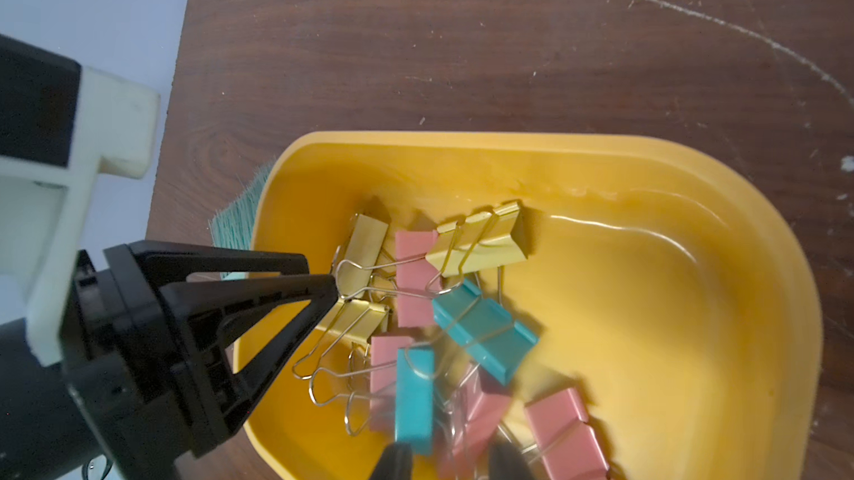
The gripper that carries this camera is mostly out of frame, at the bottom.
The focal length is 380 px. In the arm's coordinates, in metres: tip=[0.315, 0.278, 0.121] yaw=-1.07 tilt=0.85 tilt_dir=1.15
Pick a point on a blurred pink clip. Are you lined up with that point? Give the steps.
Blurred pink clip: pixel (477, 412)
Going straight down, the gripper lands at: (547, 405)
Offset right in the picture ≈ -0.034 m
Offset up in the picture ≈ -0.006 m
Picture right, in the arm's axes = (cos(yaw), sin(yaw)) = (cos(-1.07), sin(-1.07)) = (0.480, -0.877)
Picture up, in the arm's axes = (-sin(yaw), cos(yaw)) = (0.877, 0.480)
Move = offset right × picture right + offset up × picture up = -0.034 × (0.480, -0.877) + (-0.006) × (0.877, 0.480) = (-0.022, 0.027) m
Target = tip + move = (0.315, 0.278) + (-0.022, 0.027) = (0.293, 0.305) m
Length of the move = √((-0.022)² + 0.027²) = 0.035 m
Lined up (within 0.02 m)? 0.035 ≥ 0.02, so no
